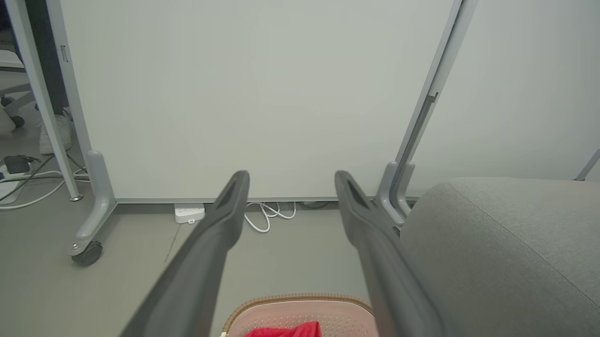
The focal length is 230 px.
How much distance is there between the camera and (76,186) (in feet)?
2.567

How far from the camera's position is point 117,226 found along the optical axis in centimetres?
70.1

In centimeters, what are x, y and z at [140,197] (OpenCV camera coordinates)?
(-51.2, 11.3, 71.5)

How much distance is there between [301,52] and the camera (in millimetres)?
606

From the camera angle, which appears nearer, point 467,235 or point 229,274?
point 467,235

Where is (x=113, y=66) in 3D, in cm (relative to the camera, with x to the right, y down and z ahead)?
(-45.3, -23.2, 53.2)

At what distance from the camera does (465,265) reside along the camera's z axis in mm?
452

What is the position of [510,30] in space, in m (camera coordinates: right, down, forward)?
(0.654, -0.414, 0.678)

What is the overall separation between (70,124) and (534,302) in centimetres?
169.3

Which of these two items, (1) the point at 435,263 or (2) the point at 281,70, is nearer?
(1) the point at 435,263

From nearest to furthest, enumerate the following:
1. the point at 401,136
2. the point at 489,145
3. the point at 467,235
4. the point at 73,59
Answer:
the point at 467,235 → the point at 73,59 → the point at 401,136 → the point at 489,145

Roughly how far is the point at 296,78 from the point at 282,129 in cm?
15.4

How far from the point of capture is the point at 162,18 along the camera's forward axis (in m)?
0.509

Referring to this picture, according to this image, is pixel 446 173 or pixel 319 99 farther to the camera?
pixel 446 173

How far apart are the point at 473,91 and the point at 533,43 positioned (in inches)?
9.46

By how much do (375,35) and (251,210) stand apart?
70.1 centimetres

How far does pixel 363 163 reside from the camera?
0.831m

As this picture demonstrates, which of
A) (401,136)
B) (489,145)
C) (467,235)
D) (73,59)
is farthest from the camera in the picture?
(489,145)

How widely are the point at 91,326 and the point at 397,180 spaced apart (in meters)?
0.998

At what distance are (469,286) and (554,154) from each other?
107.9 centimetres

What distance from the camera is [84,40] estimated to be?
1.620ft

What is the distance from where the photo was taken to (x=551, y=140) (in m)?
0.963

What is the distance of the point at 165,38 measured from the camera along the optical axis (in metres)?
0.528
